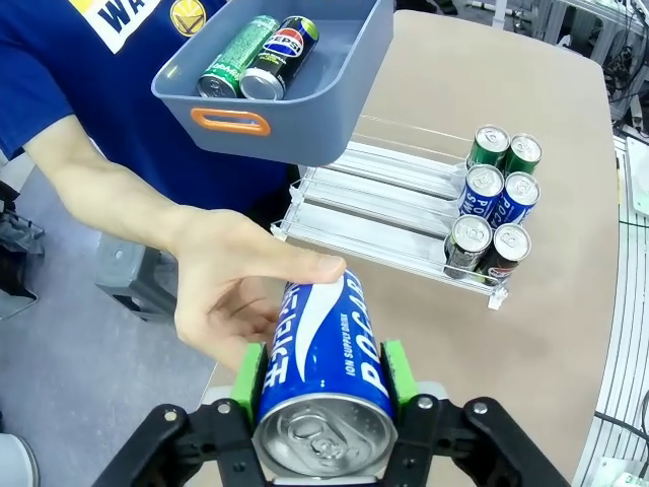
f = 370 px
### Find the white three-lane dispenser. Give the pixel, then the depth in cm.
(370, 208), 60.5 cm

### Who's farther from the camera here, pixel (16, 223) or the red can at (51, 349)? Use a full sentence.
I don't see any red can in this image.

